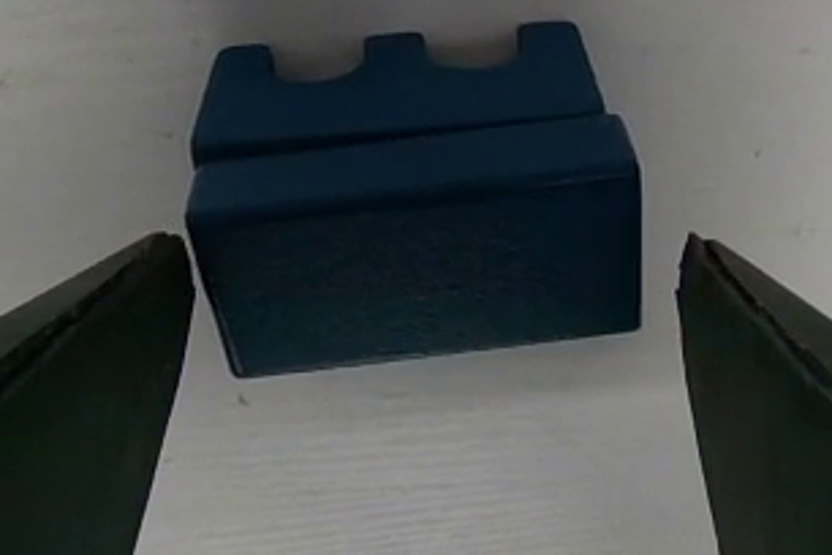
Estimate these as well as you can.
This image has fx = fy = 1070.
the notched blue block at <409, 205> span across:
2.3 in
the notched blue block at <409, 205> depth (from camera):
5.5 in
